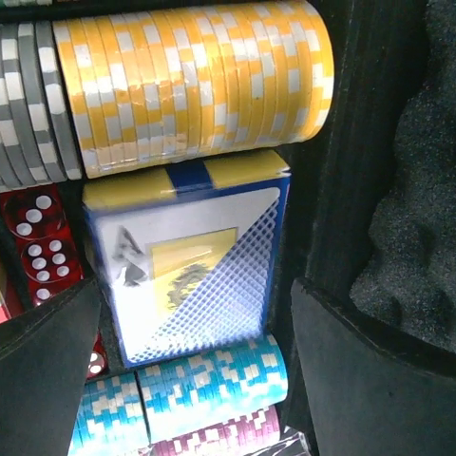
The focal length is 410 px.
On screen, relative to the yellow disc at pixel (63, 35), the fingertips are lower.
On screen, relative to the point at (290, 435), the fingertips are higher.
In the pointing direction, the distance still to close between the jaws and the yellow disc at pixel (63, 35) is 0.010 meters.
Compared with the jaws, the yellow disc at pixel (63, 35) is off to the left.
